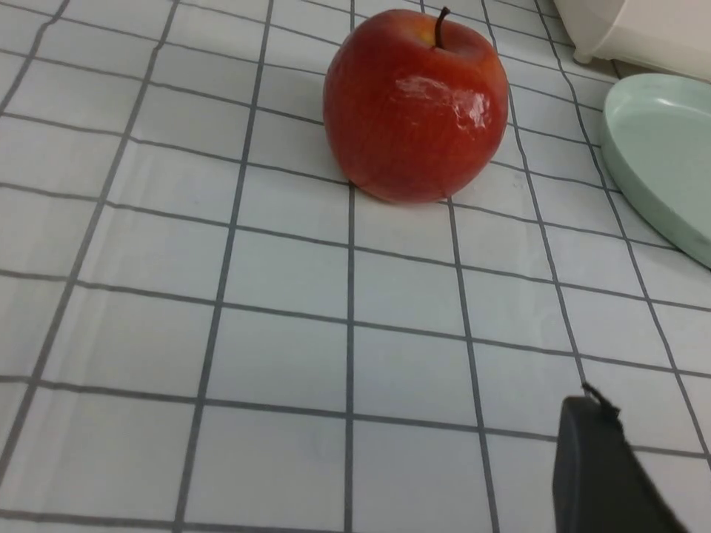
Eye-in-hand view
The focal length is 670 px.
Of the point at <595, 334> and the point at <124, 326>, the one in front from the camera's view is the point at <124, 326>.
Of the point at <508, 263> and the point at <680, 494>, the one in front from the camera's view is the point at <680, 494>.
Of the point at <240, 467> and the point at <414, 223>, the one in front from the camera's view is the point at <240, 467>.
